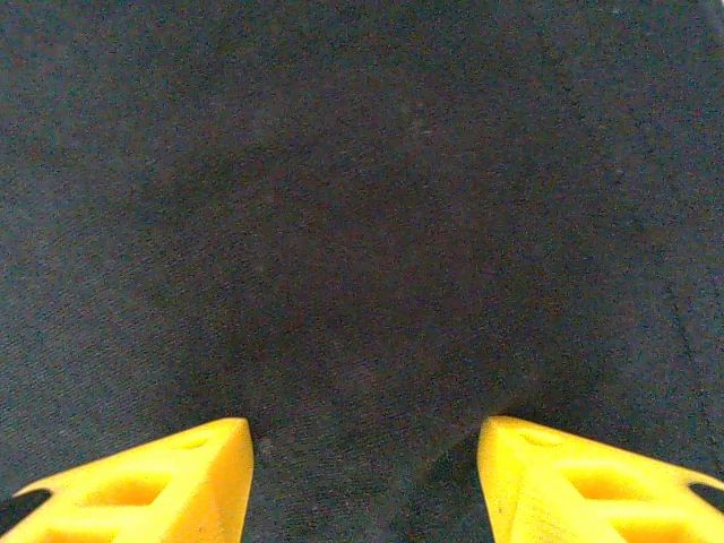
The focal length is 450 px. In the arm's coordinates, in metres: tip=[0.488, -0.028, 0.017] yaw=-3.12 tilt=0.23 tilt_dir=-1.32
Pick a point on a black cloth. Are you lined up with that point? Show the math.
Black cloth: at (355, 226)
Going straight down, the gripper lands at: (364, 437)
Gap right in the picture ≈ -0.001 m
Gap up in the picture ≈ 0.045 m
Picture right, in the arm's axes = (cos(yaw), sin(yaw)) = (cos(-3.12), sin(-3.12)) = (-1.000, -0.022)
Picture up, in the arm's axes = (-sin(yaw), cos(yaw)) = (0.022, -1.000)
Move = gap right · picture right + gap up · picture up = -0.001 · (-1.000, -0.022) + 0.045 · (0.022, -1.000) = (0.002, -0.045) m
Target = tip + move = (0.488, -0.028) + (0.002, -0.045) = (0.490, -0.073) m
Distance to move = √(0.002² + (-0.045)²) = 0.045 m
Lined up (within 0.02 m)? 0.045 ≥ 0.02, so no
